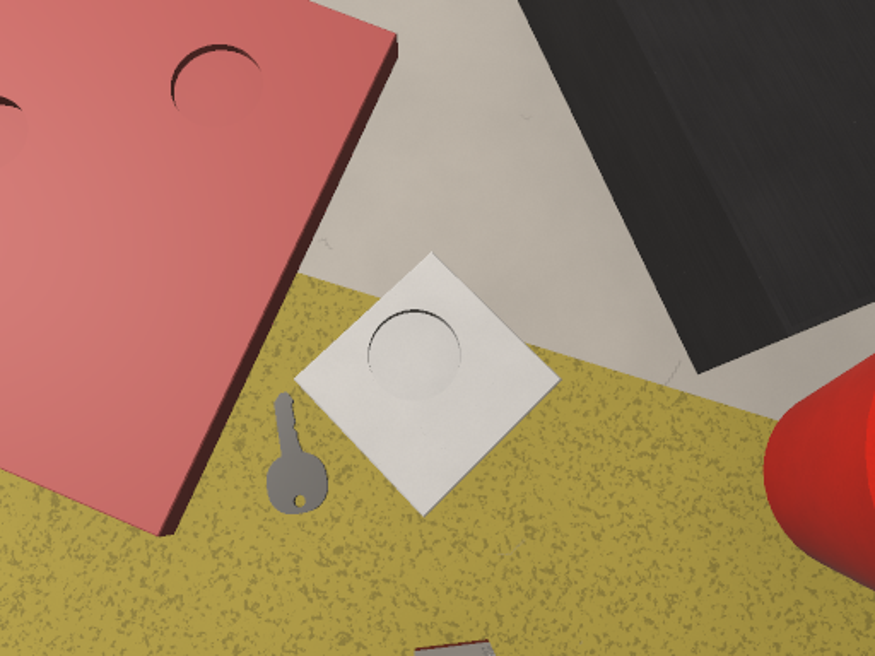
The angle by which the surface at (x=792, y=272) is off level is 0 degrees.
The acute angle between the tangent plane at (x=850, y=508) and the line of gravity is 9 degrees.
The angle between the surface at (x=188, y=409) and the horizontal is 0 degrees.
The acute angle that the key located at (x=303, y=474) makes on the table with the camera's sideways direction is 79 degrees.
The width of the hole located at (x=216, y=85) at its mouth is 33 millimetres.
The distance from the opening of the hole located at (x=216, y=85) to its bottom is 4 millimetres.
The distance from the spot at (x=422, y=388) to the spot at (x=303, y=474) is 49 millimetres.
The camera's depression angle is 77 degrees.
